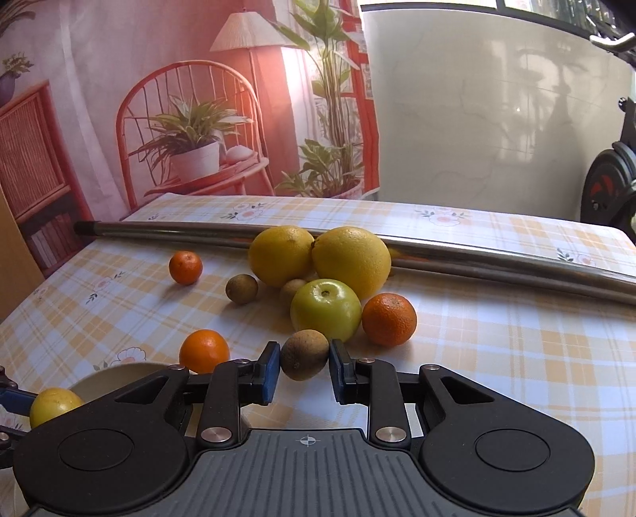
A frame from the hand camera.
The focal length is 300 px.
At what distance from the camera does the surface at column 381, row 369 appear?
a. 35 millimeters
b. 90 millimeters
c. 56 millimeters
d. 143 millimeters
b
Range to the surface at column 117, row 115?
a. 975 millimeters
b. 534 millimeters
b
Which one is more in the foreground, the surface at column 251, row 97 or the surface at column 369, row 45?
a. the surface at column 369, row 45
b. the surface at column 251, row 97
b
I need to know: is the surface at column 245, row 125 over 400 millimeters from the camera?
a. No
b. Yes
b
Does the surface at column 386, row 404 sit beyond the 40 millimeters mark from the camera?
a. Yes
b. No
a
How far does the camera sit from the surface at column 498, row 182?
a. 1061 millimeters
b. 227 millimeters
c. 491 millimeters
a
